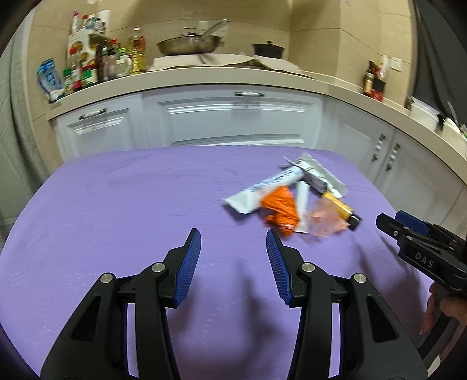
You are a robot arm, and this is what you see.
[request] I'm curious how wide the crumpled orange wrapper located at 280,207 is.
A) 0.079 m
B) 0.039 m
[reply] B
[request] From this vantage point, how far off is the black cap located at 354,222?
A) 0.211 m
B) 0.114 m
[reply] A
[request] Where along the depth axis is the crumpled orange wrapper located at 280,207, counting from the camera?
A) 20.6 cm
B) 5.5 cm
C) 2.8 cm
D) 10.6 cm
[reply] A
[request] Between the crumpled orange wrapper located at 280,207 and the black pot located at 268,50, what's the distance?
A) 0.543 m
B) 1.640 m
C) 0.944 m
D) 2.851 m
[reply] C
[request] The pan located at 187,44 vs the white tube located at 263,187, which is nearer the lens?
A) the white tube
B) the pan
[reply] A
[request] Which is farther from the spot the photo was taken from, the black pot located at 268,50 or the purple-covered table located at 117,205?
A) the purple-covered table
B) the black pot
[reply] B
